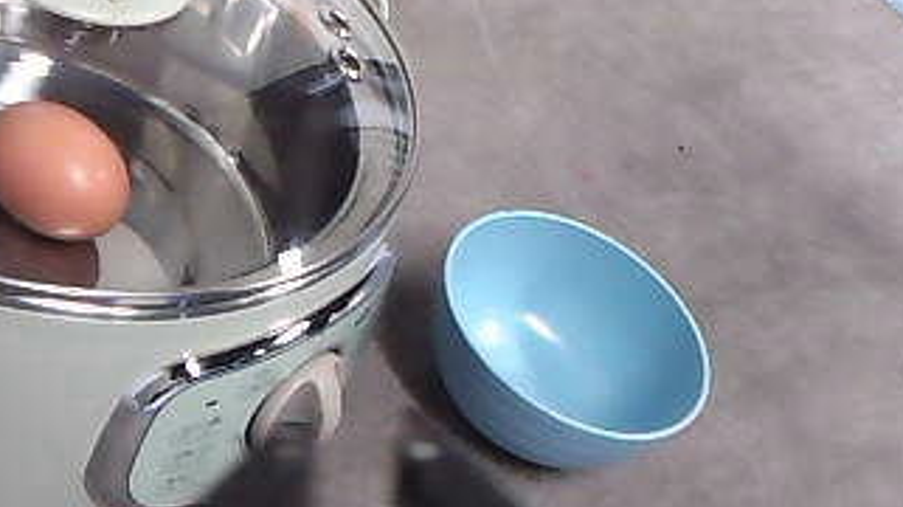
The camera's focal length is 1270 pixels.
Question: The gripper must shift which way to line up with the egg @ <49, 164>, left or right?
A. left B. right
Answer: A

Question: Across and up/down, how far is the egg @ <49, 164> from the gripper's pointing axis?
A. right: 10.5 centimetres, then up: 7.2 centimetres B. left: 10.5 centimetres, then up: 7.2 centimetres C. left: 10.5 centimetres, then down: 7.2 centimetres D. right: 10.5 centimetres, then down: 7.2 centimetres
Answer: C

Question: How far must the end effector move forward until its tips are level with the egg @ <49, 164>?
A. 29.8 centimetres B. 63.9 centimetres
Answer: A

